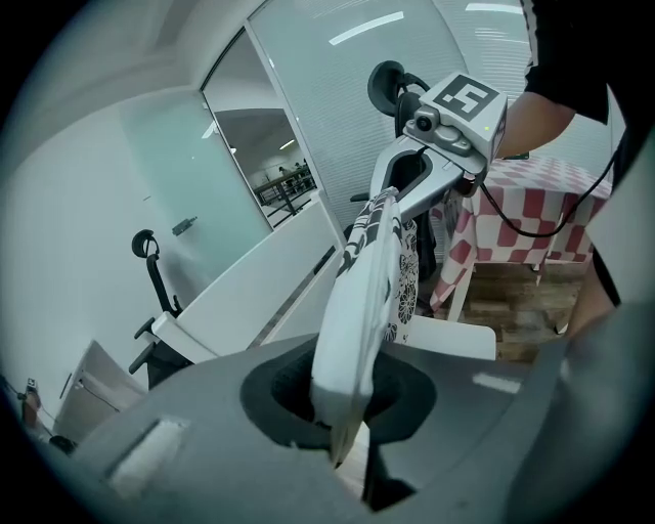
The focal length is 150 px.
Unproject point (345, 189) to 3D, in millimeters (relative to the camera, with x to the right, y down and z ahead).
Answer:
(112, -500, 1052)

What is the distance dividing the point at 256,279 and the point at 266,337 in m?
0.10

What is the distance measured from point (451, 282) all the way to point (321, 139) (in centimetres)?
108.9

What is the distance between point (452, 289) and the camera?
431mm

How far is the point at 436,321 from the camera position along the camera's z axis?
0.39 m

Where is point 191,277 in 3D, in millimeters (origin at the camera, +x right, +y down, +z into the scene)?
(-1254, 171, 1120)

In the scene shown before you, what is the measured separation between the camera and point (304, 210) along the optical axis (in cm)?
28.2

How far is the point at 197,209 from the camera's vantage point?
3.675 feet

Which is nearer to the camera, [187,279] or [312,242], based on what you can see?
[312,242]

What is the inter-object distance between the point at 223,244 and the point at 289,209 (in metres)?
1.40

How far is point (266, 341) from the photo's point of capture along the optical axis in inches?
8.73

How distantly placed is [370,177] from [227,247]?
1449mm

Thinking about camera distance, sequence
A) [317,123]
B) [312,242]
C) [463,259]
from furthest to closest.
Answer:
1. [317,123]
2. [463,259]
3. [312,242]

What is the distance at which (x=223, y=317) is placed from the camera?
170 mm

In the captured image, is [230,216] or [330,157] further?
[230,216]

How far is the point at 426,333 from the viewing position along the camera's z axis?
0.39 metres

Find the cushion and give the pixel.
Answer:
(366,296)

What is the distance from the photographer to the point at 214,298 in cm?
16.3
